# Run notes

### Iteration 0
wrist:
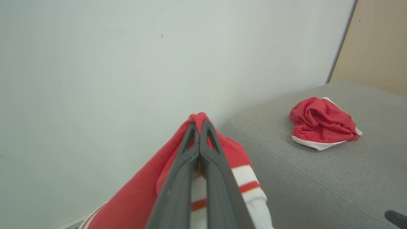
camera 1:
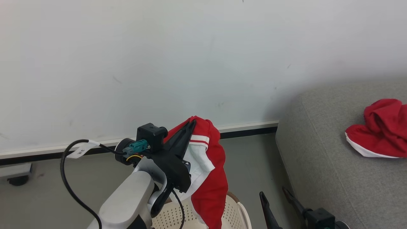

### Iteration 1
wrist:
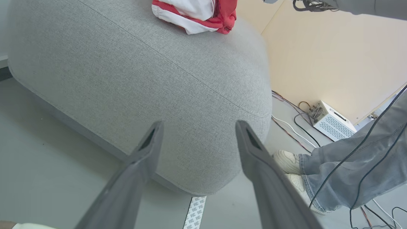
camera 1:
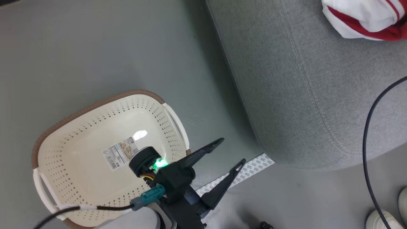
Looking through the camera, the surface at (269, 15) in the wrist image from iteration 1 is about 1164 millimeters away.
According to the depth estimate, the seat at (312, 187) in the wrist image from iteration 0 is 438 millimeters from the camera.
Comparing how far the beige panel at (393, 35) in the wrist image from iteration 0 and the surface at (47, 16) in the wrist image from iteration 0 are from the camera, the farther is the beige panel at (393, 35) in the wrist image from iteration 0.
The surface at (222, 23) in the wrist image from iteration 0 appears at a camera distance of 620 millimeters.
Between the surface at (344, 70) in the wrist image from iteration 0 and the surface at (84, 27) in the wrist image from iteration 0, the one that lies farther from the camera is the surface at (344, 70) in the wrist image from iteration 0.
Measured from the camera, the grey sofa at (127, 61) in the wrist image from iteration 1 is 298 millimeters away.
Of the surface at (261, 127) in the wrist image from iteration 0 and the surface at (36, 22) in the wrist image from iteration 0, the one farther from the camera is the surface at (261, 127) in the wrist image from iteration 0.
